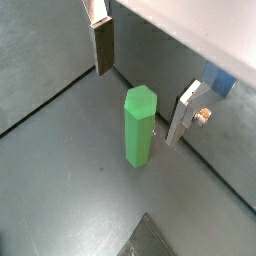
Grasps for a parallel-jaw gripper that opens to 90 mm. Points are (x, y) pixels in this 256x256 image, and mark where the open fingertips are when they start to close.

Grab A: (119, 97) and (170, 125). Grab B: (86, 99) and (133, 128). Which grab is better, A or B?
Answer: A

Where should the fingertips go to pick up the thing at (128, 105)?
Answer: [[117, 118], [161, 124]]

